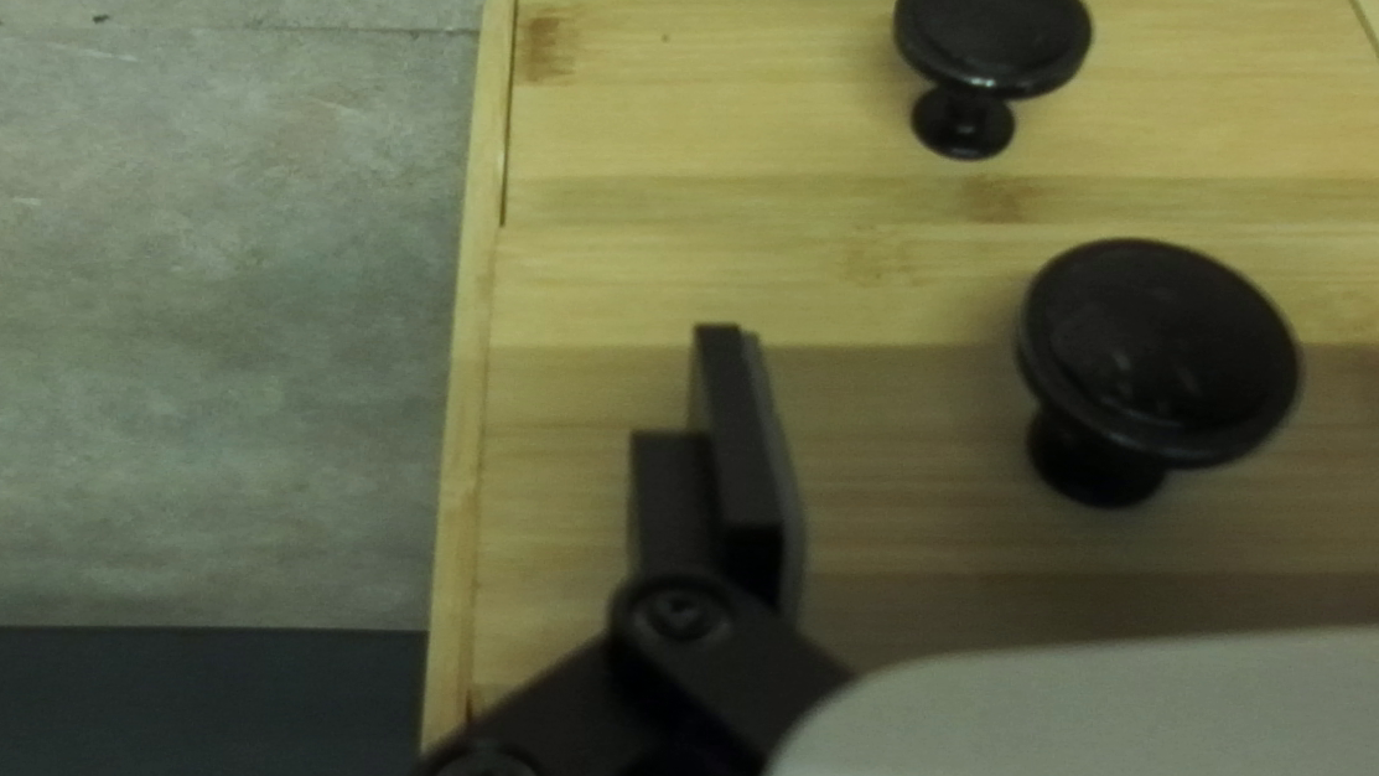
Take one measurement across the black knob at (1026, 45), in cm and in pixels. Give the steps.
Actual span ≈ 2.9 cm
Edge pixels: (915, 70), (1091, 31)
Span in pixels = sqrt((1091 - 915)^2 + (70 - 31)^2) = 180 px
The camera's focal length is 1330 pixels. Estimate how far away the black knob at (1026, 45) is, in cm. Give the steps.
Distance = focal length * actual span / span in pixels = 1330 * 2.9 / 180 = 21.4 cm
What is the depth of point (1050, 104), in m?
0.234
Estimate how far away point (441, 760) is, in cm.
9.8
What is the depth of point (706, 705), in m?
0.097
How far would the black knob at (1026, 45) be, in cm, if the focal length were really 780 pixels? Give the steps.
Distance = focal length * actual span / span in pixels = 780 * 2.9 / 180 = 12.6 cm
